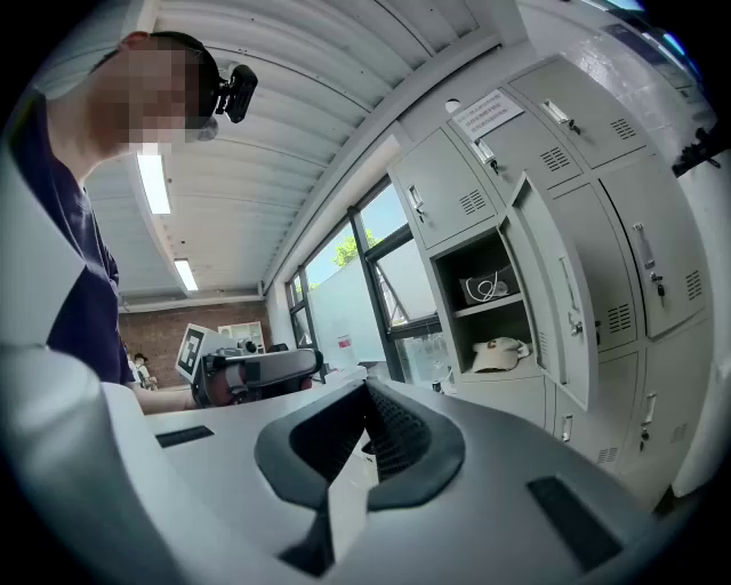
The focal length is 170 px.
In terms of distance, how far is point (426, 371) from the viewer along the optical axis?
1496 mm

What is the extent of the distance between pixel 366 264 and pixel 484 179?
55.91 inches

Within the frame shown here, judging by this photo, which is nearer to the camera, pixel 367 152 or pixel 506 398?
pixel 506 398

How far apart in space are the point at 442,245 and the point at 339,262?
1867mm

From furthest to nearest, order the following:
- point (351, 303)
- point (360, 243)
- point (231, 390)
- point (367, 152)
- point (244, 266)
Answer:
point (244, 266) > point (351, 303) > point (360, 243) > point (367, 152) > point (231, 390)

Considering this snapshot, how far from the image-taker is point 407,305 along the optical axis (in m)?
1.606

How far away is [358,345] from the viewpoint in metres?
2.054

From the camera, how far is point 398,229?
61.67 inches

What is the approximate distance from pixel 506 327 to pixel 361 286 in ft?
4.884

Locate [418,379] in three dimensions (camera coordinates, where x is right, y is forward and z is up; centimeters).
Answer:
(51.2, 155.4, -85.8)

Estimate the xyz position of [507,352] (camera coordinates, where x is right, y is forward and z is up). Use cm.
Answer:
(44.6, 44.0, -18.9)

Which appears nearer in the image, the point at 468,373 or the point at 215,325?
the point at 468,373

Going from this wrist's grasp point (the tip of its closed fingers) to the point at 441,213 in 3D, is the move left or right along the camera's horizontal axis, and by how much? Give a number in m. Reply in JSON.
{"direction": "right", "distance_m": 0.260}

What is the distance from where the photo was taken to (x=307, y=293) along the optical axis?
296.6 cm

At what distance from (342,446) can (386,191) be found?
6.343ft

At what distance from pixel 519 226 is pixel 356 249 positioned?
72.15 inches

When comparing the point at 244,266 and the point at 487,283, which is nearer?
the point at 487,283

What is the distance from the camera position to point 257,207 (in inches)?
71.06

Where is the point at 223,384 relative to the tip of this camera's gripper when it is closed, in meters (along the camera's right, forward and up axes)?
(-0.147, 0.034, -0.046)

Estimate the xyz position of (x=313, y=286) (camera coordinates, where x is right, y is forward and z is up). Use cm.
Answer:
(-89.9, 286.1, 10.8)

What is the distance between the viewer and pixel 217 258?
238.1 cm

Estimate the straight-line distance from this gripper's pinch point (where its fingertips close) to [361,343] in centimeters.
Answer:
197.7

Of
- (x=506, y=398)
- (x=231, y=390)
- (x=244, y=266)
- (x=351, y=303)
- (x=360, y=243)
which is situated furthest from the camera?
(x=244, y=266)

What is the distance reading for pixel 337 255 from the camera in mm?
2321

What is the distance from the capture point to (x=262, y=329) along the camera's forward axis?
363.4 centimetres

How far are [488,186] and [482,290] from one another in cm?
33.0

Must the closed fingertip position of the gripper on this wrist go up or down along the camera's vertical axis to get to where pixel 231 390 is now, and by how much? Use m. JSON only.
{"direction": "down", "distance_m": 0.052}
